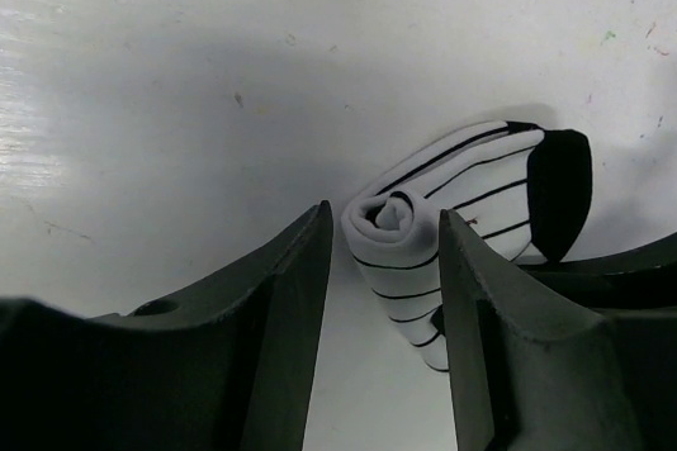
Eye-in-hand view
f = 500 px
**Question:** How far do the fingertips need to slide left or right to match up with the sock at (516,177)? Use a full sentence.
**Answer:** To be in line with the sock at (516,177), the fingertips should slide 53 mm to the right.

**Question:** Measured only along the gripper's pointing direction, how far away from the fingertips is the sock at (516,177)? Use a full sentence.
**Answer:** Looking down the gripper's axis, the fingertips are behind the sock at (516,177) by 47 mm.

